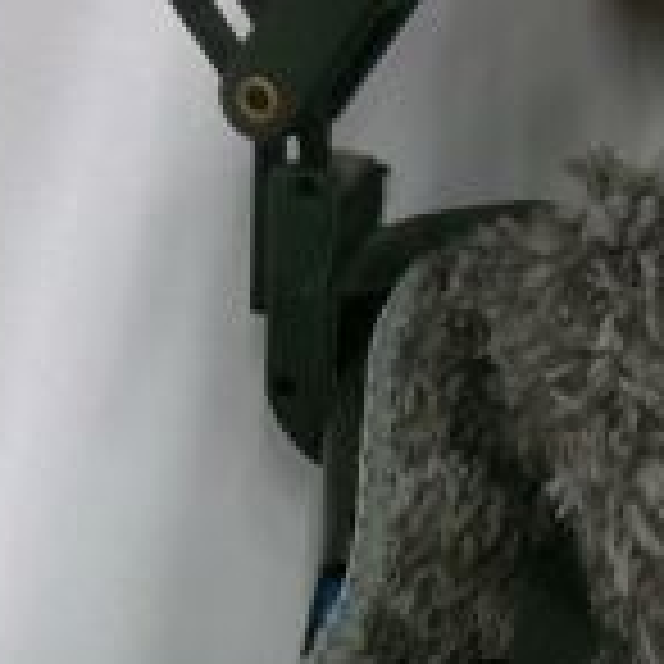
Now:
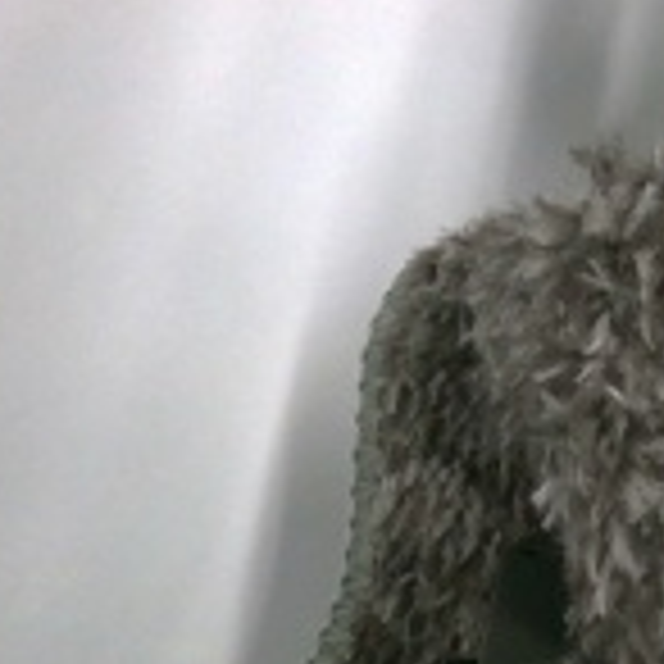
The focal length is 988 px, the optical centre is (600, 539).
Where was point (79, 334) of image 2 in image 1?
out of view
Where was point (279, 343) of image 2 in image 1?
out of view
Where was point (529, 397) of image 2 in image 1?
moved
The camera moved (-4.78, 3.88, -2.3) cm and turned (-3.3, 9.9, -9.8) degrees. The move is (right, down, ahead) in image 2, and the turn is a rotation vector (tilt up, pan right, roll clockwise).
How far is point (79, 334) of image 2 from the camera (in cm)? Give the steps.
Same point in image 1: out of view, so can't triangulate
Depth by eye ~ 14.9 cm
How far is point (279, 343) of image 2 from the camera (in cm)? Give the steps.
Same point in image 1: out of view, so can't triangulate
Depth by eye ~ 15.6 cm
